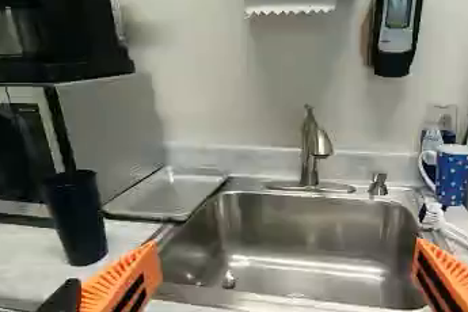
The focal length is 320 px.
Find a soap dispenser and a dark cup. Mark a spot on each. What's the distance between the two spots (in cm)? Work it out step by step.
Soap dispenser: pixel (398, 7), depth ≈ 75.6 cm
Dark cup: pixel (76, 219), depth ≈ 58.3 cm
Difference in the image plane ≈ 79.6 cm
Depth difference = 75.6 - 58.3 = 17.3 cm
Total distance = sqrt(difference in the image plane^2 + depth difference^2) = sqrt(79.6^2 + 17.3^2) = 81.5 cm
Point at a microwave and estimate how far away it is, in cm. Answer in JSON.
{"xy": [115, 129], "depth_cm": 82.2}
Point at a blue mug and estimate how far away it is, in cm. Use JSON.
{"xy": [452, 175], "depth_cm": 79.0}
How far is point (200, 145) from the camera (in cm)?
105.6
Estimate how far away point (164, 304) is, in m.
0.52
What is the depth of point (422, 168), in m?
0.87
